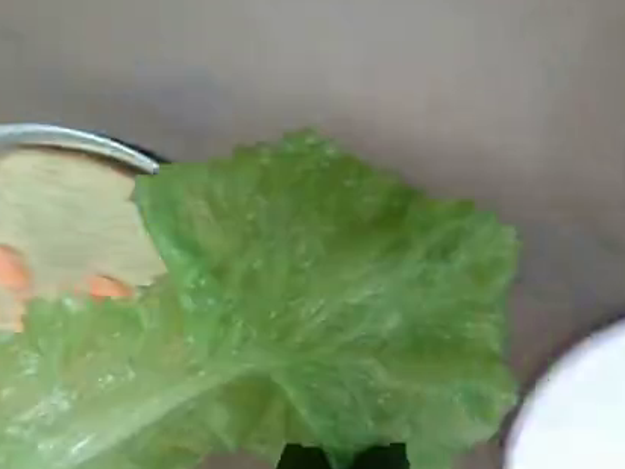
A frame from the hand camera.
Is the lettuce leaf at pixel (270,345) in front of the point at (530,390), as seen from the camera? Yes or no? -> Yes
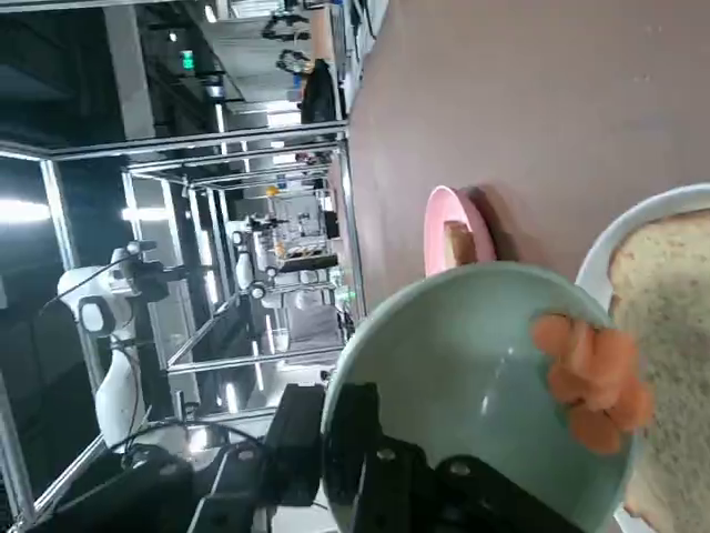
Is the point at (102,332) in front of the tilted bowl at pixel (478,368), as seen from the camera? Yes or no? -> No
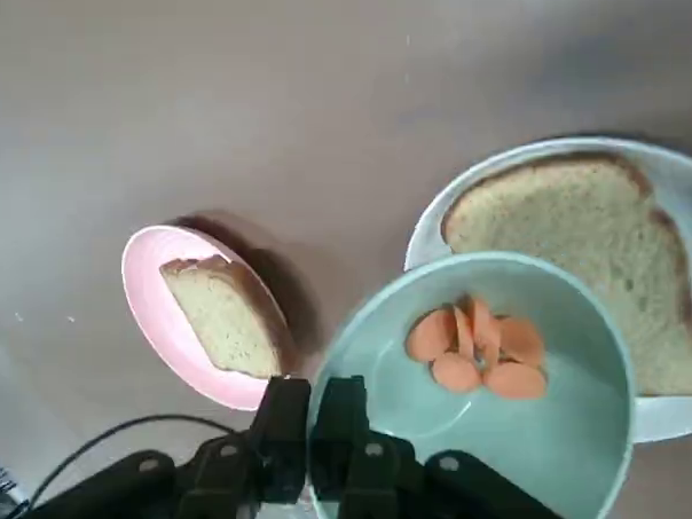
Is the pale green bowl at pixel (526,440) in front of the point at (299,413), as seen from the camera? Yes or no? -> No
